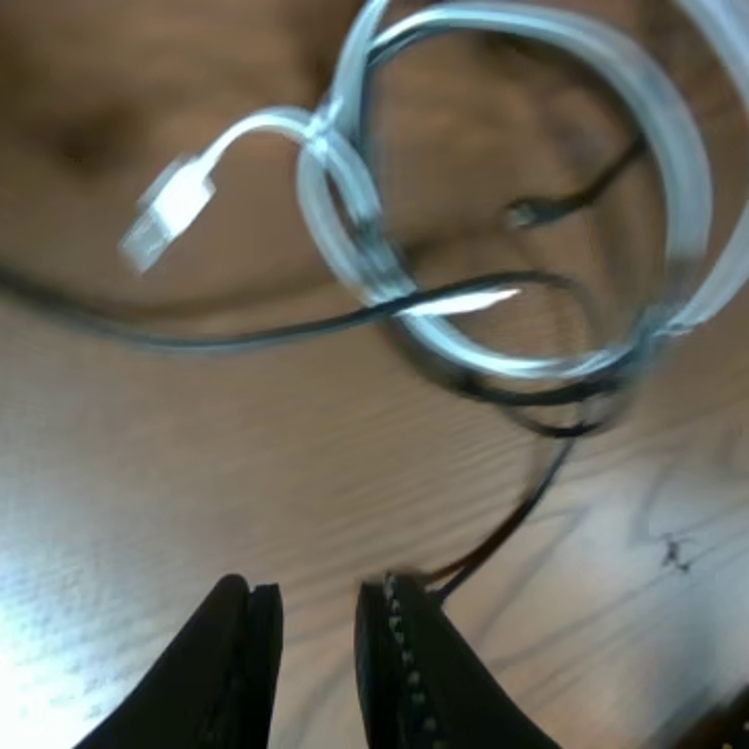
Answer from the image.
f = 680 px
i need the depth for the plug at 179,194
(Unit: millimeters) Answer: 211 mm
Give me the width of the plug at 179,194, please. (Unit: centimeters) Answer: 1.6 cm
